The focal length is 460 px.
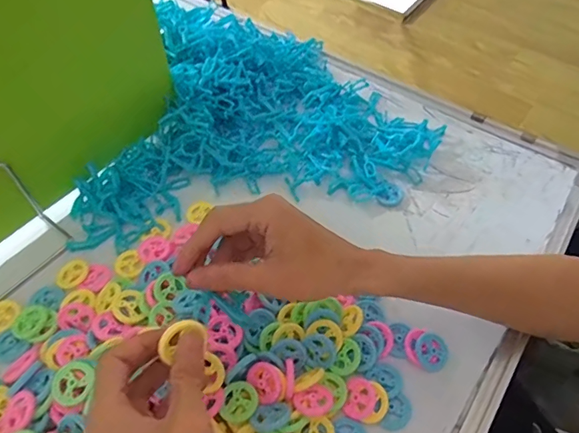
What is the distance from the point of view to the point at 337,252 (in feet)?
1.036

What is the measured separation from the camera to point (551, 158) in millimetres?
515

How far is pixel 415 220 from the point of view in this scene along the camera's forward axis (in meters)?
0.470

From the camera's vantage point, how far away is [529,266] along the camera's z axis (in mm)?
360

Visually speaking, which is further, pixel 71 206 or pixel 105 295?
pixel 71 206

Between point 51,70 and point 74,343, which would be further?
point 51,70

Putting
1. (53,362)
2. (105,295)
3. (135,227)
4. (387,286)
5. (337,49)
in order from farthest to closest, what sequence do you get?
(337,49)
(135,227)
(105,295)
(53,362)
(387,286)

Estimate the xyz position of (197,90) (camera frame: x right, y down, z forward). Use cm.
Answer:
(-10.1, -14.1, 51.7)

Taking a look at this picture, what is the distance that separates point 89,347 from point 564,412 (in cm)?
70.5

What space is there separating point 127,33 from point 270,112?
0.170 metres

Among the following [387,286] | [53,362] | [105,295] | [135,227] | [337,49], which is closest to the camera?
[387,286]

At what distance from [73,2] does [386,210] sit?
0.368m

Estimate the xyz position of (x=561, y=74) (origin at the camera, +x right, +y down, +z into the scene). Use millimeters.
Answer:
(813, -425, 1348)

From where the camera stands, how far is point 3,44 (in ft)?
1.496

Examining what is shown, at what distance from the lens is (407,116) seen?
0.564 metres

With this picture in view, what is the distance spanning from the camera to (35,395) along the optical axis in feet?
1.138

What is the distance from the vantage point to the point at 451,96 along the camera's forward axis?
1345 mm

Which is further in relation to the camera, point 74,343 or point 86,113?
point 86,113

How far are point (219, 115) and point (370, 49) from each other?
1.095 meters

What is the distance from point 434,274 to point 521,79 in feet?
4.021

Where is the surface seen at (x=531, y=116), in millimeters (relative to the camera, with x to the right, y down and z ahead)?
(694, -288, 1298)

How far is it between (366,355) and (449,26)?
1402mm

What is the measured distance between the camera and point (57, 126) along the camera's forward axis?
0.482 metres
